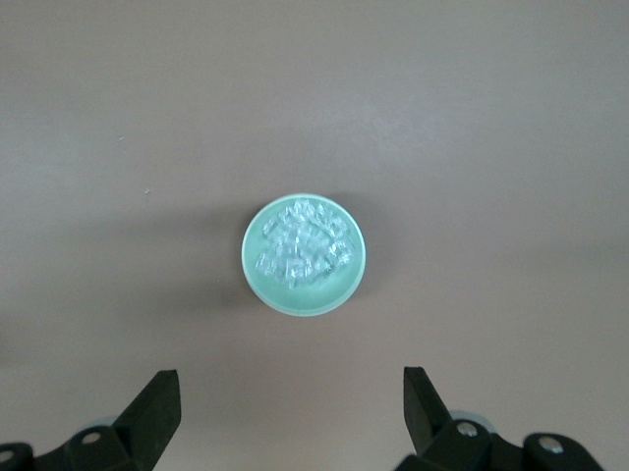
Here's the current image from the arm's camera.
Quick one: depth of point x=319, y=49? A rough figure will do. Don't use digits.
Answer:
forty-two centimetres
Of the two, point x=289, y=158 and point x=216, y=436, which one is farther back?
Answer:
point x=216, y=436
Measure point x=289, y=158 to point x=31, y=56, straight line. A rough figure will do. Don't use digits.
Answer:
thirty-one centimetres
